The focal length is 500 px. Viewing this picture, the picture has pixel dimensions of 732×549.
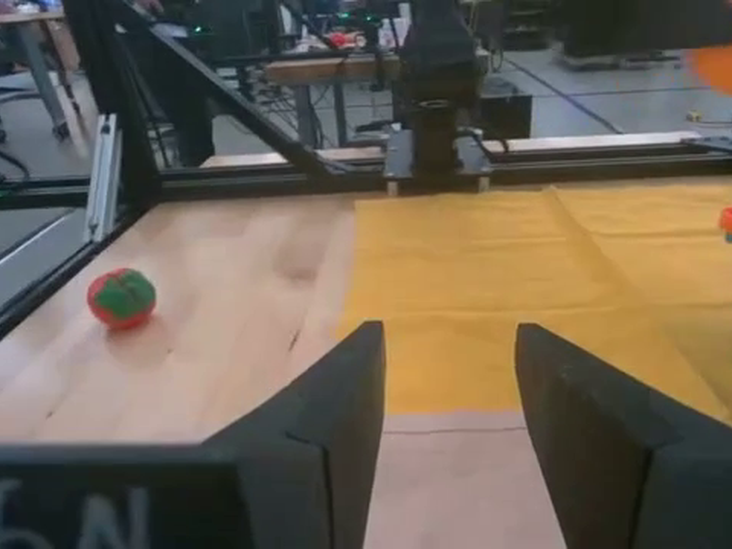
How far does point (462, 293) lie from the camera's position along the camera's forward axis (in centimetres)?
38.3

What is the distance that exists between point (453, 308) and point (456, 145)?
324mm

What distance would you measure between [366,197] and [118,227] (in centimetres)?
27.3

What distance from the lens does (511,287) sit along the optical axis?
382mm

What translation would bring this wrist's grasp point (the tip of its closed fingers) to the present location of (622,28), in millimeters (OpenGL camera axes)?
(107, 139, -124)

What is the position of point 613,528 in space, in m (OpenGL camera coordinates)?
(0.034, -0.035, -0.065)

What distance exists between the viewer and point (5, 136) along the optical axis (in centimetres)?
408.7

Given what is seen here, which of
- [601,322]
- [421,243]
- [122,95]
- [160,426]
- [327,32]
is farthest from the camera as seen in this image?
[327,32]

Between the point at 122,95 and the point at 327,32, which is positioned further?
the point at 327,32

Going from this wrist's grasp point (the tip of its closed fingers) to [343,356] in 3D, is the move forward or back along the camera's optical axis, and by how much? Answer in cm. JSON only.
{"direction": "back", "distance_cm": 2.0}

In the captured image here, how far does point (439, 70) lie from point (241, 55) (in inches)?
58.21

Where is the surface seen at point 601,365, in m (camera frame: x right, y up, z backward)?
(0.040, -0.015, -0.081)

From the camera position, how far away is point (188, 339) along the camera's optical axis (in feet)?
1.212

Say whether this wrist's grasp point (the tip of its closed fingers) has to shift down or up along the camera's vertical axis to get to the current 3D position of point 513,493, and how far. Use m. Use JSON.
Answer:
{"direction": "down", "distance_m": 0.087}

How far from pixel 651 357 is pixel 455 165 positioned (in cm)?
33.9

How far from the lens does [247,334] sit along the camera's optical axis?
368mm

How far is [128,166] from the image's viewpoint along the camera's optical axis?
0.596m

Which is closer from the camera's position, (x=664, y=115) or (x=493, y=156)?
(x=493, y=156)

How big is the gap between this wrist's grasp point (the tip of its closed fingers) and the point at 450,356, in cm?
22.0

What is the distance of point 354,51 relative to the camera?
174.4 cm

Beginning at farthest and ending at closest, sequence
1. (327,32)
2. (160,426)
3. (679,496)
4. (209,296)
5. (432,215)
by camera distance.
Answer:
(327,32), (432,215), (209,296), (160,426), (679,496)

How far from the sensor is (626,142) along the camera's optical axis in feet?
2.076

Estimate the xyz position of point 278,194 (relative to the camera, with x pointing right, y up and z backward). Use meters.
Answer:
(-0.104, 0.096, -0.605)

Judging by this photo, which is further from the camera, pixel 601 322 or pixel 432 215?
pixel 432 215

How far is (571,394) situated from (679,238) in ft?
1.406

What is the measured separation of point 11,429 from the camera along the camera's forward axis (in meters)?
0.306

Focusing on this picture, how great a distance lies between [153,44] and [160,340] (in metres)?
0.352
